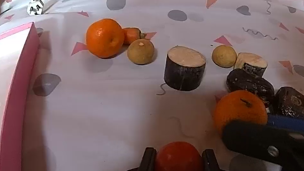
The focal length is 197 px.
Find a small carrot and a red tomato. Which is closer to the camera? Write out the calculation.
Small carrot: pixel (132, 34), depth: about 20.3 cm
Red tomato: pixel (179, 169), depth: about 9.9 cm
Comparison: 9.9 < 20.3
Closer to the camera: red tomato
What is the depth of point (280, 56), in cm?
24.8
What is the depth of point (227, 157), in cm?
13.2
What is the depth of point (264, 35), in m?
0.289
